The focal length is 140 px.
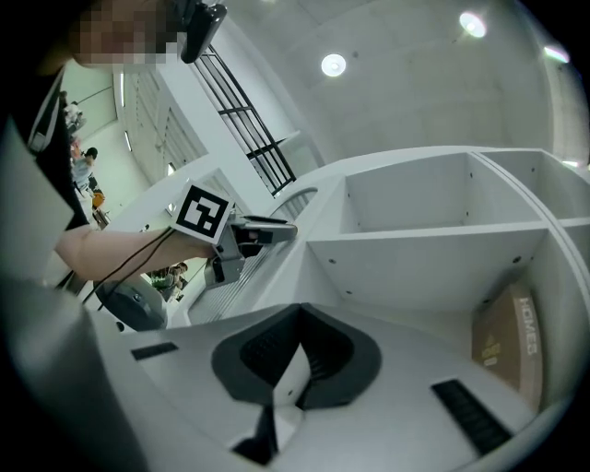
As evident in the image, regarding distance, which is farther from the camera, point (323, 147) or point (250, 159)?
point (323, 147)

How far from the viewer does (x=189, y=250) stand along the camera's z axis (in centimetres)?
19.9

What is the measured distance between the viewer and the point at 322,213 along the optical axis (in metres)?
0.309

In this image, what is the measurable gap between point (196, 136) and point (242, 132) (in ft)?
2.988

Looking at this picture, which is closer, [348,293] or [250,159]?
[348,293]

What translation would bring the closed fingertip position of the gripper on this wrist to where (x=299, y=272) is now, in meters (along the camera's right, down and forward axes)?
(0.008, 0.012, 0.132)

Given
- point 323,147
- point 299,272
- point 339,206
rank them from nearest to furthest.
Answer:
point 299,272, point 339,206, point 323,147

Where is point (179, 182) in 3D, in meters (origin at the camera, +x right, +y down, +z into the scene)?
(-1.209, -0.539, 1.108)

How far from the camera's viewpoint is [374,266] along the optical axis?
0.216 m

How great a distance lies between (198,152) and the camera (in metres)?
1.418

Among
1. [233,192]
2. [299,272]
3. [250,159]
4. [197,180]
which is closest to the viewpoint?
[299,272]

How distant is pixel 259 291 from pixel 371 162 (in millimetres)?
1569

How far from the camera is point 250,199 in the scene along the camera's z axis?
5.688 feet

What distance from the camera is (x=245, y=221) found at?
7.92 inches

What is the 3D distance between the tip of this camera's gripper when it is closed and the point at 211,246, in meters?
0.175

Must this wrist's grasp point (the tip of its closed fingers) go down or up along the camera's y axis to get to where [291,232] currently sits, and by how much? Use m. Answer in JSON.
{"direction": "up", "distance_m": 0.057}

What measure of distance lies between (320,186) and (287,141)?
3.517 meters

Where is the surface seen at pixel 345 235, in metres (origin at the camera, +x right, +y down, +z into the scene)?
(0.076, 0.001, 0.218)

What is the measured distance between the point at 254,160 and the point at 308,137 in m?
1.969

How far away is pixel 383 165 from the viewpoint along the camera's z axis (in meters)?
0.365

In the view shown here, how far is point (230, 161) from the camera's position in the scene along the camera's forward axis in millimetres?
1543

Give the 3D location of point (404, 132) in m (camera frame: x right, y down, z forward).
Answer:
(3.050, -2.968, 2.875)

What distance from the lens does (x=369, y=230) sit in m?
0.532

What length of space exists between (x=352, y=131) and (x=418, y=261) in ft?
16.457

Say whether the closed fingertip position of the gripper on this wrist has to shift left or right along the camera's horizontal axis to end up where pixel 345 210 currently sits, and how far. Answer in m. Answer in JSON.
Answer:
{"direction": "right", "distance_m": 0.152}

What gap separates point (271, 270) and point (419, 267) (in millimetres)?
236

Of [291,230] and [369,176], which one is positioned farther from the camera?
[369,176]
